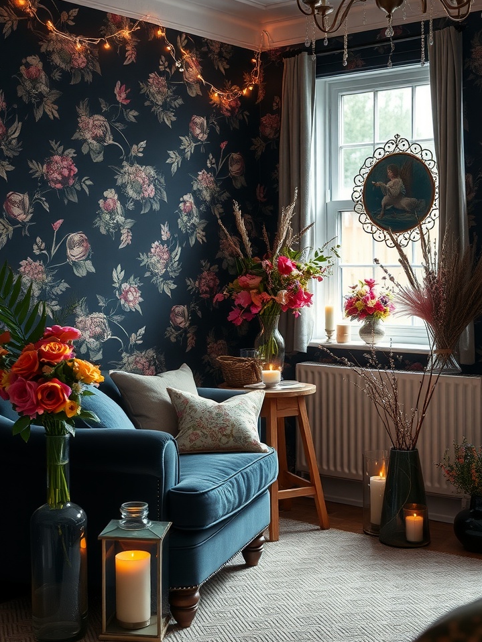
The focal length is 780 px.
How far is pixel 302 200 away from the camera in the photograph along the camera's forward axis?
4.57 metres

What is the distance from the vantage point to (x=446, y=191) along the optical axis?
405cm

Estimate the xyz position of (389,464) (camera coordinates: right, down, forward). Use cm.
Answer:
(73, 71, 385)

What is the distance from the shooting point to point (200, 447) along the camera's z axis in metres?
3.43

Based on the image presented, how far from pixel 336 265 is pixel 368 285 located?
15.7 inches

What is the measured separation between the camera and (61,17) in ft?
12.2

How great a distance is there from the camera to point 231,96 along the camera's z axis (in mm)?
4685

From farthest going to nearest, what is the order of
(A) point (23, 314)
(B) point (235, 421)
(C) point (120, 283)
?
(C) point (120, 283)
(B) point (235, 421)
(A) point (23, 314)

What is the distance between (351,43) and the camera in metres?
4.49

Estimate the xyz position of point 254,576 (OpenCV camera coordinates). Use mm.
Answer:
(58, 1107, 3382)

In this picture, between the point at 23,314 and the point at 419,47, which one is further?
the point at 419,47

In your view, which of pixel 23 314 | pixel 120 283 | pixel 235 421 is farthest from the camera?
pixel 120 283

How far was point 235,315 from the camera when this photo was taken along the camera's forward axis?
4.18 m

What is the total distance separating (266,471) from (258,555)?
42 cm

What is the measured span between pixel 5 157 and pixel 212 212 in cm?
141

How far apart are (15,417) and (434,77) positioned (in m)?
2.72

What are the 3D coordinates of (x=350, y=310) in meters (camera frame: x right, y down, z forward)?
(0.61, -0.06, 4.37)

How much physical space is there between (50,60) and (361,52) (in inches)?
70.7

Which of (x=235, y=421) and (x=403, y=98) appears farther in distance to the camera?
(x=403, y=98)

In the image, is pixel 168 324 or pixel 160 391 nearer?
pixel 160 391

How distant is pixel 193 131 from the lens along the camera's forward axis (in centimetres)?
445

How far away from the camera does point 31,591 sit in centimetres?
300

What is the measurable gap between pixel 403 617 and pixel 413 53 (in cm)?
291
